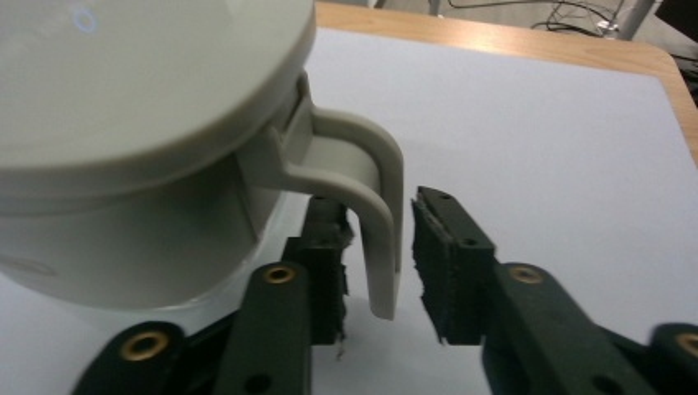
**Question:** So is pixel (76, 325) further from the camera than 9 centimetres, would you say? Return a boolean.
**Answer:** True

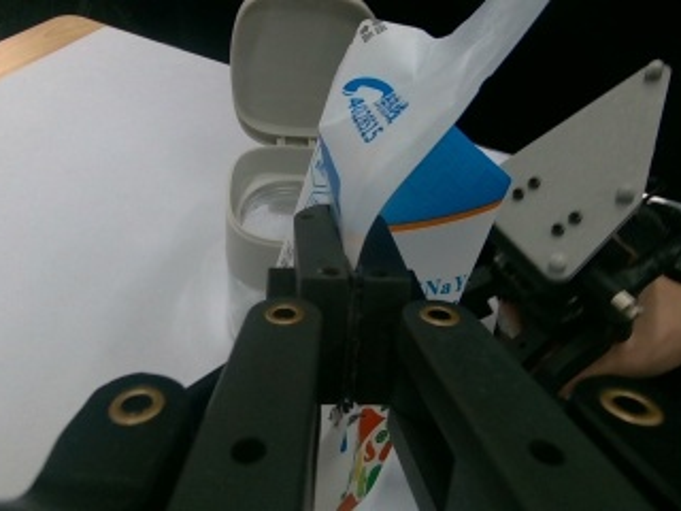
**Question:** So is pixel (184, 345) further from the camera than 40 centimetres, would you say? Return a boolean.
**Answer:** False

